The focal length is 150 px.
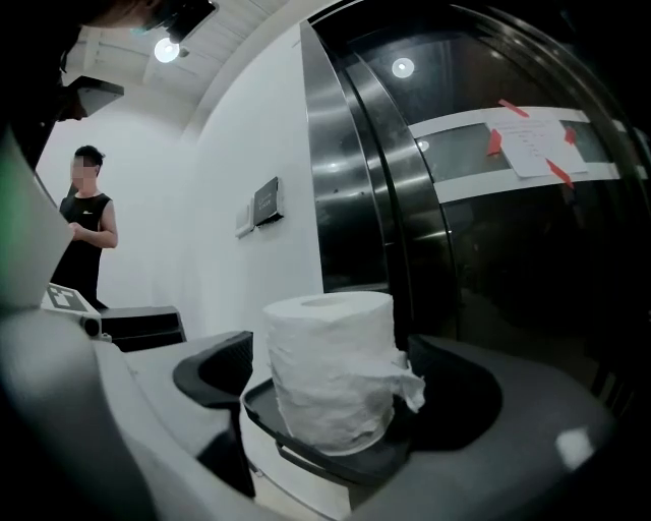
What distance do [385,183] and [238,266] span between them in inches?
16.60

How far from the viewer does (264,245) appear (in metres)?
0.31

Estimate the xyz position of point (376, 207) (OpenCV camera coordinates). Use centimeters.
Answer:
(5.1, -5.3, 14.7)

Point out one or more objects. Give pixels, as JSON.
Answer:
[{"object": "white toilet paper roll", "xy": [332, 371]}, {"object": "black plastic holder tray", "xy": [316, 467]}]

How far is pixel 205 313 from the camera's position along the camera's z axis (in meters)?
0.51

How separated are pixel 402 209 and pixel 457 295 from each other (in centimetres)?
22.6

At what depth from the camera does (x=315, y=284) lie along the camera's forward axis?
226 mm

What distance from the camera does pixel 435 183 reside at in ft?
0.96

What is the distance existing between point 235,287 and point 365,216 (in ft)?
1.25

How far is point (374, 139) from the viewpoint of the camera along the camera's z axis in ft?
1.16

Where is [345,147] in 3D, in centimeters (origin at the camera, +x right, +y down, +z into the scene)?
(2.3, -14.1, 16.6)

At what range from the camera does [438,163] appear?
11.28 inches

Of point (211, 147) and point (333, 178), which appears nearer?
point (333, 178)

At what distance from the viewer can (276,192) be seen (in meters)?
0.28

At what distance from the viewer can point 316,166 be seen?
0.19 metres

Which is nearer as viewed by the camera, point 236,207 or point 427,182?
point 427,182

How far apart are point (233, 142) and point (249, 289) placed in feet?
1.95

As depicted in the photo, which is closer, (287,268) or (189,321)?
(287,268)
